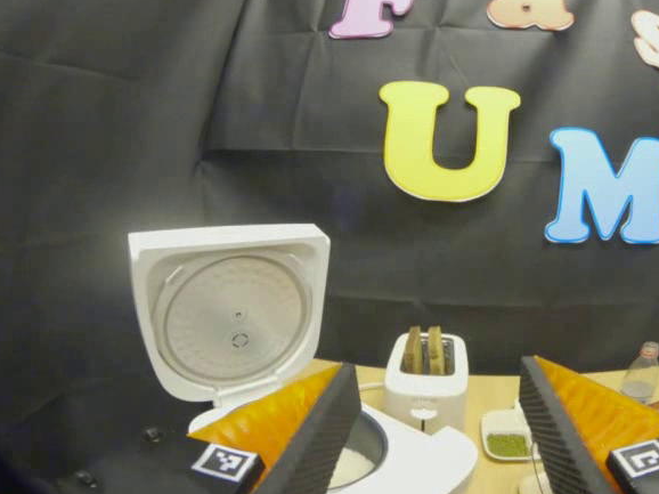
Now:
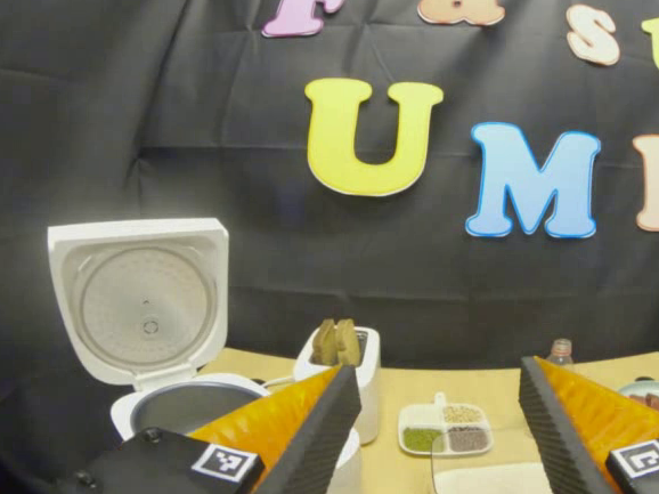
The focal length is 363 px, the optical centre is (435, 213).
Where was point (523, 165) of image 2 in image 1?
[601, 172]
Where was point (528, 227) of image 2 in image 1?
[605, 233]
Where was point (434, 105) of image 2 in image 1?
[512, 110]
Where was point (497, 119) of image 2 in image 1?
[574, 124]
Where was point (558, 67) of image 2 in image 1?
[627, 73]
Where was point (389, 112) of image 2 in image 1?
[466, 116]
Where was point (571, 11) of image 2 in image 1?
[636, 17]
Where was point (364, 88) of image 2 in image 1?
[441, 92]
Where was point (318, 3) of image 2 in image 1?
[386, 6]
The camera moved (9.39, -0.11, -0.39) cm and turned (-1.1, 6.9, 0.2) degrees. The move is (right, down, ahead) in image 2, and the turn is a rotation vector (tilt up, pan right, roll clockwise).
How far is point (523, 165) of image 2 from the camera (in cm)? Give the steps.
Same point in image 1: (601, 172)
Lens distortion: too large to triangulate
Depth by eye ≈ 93.7 cm
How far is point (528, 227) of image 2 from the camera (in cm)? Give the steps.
Same point in image 1: (605, 233)
Lens distortion: too large to triangulate
Depth by eye ≈ 94.8 cm
